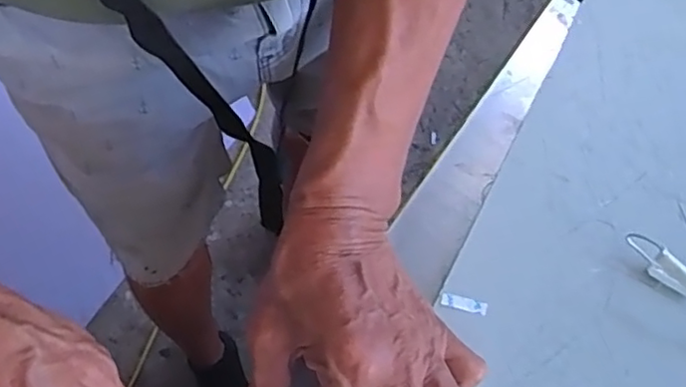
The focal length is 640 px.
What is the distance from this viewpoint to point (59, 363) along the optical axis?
0.925 ft

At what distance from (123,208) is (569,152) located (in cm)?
38.9

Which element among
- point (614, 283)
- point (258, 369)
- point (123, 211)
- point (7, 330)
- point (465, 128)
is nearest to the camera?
point (7, 330)

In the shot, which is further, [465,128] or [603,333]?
[465,128]

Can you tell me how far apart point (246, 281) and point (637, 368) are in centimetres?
86.4

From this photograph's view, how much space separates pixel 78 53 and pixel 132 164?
0.135m

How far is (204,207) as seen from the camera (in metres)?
0.672

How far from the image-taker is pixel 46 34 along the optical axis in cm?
38.6

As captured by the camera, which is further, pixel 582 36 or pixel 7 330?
pixel 582 36

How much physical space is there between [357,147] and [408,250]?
8.8cm

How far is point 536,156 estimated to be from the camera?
0.383 m

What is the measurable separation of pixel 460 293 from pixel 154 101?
0.847 ft

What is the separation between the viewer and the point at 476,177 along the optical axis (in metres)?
0.381

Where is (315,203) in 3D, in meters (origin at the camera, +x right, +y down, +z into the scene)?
(-0.013, 0.005, 0.313)

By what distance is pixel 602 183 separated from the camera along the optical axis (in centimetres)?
37.6

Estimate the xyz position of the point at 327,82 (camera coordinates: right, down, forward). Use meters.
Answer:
(-0.007, -0.054, 0.308)

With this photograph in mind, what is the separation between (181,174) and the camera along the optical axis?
1.828 ft

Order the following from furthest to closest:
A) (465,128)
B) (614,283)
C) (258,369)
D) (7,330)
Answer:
(465,128), (614,283), (258,369), (7,330)

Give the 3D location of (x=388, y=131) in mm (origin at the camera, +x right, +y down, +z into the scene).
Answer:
(22, -30, 311)

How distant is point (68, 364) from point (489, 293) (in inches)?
8.55

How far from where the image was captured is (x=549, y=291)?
14.00 inches

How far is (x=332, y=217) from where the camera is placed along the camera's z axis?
0.312m

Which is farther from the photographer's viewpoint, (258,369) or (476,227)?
(476,227)
